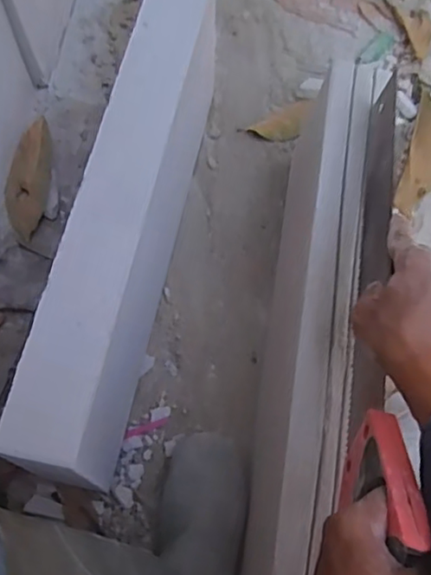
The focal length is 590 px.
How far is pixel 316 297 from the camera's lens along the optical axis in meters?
0.577

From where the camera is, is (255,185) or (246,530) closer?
(246,530)

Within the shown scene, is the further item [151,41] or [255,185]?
[255,185]

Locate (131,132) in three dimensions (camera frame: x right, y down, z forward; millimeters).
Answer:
(-87, -160, 628)

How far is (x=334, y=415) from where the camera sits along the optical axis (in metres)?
0.538

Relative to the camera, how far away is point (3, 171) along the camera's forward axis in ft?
2.696

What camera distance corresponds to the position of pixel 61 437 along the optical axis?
1.626ft

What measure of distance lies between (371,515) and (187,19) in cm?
56.9

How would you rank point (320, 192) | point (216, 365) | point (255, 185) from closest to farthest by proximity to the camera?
1. point (320, 192)
2. point (216, 365)
3. point (255, 185)

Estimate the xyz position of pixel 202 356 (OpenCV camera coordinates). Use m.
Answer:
(-0.016, 0.088, 0.752)

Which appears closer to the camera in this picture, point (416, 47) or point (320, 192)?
point (320, 192)

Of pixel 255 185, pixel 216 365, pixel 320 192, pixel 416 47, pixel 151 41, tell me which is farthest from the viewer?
pixel 416 47

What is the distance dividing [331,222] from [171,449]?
321 millimetres

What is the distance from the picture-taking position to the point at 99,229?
1.904ft

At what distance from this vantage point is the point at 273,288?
0.782m

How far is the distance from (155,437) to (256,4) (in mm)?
693

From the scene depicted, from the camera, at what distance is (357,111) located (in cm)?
65.3

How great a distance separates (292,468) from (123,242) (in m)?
0.262

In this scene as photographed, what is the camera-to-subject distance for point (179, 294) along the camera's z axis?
2.554ft

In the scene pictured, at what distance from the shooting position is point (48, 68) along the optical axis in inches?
35.31

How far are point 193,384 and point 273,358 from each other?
104 millimetres

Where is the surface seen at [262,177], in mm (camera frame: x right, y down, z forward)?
(67, -156, 852)

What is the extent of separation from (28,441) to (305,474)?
239 millimetres
